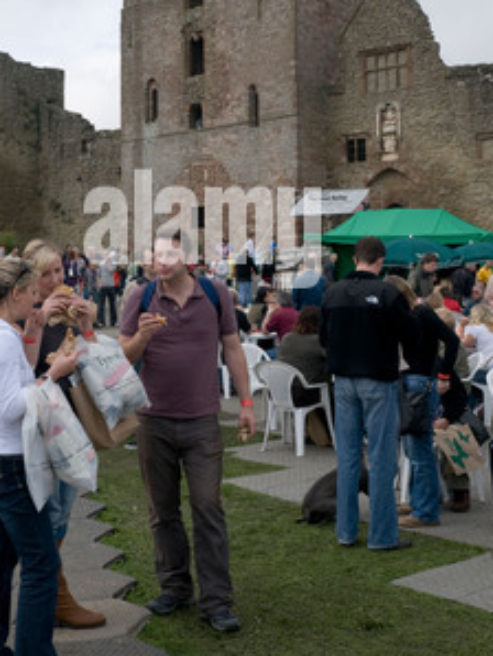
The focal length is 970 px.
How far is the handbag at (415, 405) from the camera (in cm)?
623.4
